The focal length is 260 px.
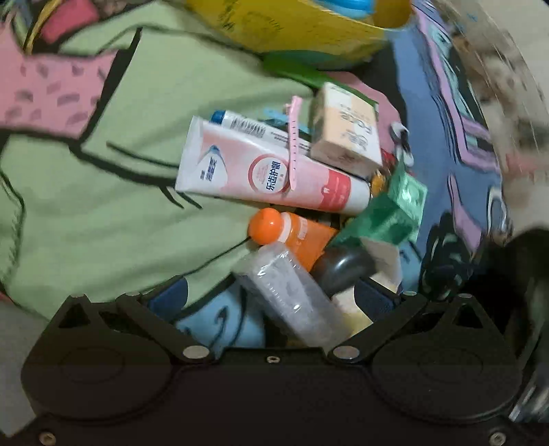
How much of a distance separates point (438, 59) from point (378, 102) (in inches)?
9.58

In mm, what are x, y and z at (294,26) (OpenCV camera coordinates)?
(18, -158, 166)

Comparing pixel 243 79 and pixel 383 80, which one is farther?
pixel 383 80

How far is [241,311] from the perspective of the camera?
0.180m

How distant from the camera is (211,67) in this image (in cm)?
17.8

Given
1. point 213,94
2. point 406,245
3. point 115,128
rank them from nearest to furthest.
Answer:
point 115,128
point 213,94
point 406,245

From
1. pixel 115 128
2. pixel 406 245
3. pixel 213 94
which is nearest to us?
pixel 115 128

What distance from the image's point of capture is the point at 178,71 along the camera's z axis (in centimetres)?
16.7

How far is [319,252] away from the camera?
7.57 inches

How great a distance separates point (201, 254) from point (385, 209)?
0.147m

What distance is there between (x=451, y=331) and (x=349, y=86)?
24.6 cm

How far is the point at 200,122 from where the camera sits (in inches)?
6.58

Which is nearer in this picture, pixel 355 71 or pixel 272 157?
pixel 272 157

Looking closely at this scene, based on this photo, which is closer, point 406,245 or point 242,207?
point 242,207

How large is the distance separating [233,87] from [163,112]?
0.059 meters

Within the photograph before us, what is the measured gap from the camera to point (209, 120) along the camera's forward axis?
0.573 feet

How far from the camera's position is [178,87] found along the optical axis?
0.167 m

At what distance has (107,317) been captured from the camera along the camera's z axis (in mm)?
70

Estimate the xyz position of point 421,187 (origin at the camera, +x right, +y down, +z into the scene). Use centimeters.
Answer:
(16.0, -3.3, 24.1)

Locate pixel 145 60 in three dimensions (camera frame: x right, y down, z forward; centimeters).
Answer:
(-10.1, -12.5, 15.6)

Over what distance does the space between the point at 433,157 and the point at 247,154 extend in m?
0.241

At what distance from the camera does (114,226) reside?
148 millimetres

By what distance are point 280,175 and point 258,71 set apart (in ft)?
0.322
